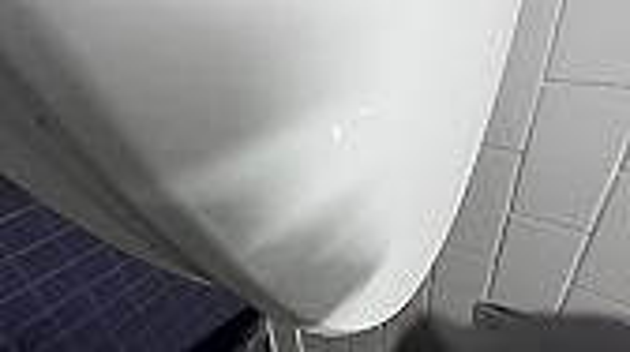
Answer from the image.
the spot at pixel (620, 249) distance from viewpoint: 33.4 cm
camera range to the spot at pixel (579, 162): 32.0 cm
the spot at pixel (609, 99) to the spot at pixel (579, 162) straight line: 6.4 cm
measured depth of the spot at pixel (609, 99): 28.4 cm
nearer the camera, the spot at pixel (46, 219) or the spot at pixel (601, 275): the spot at pixel (601, 275)
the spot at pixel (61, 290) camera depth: 50.0 cm
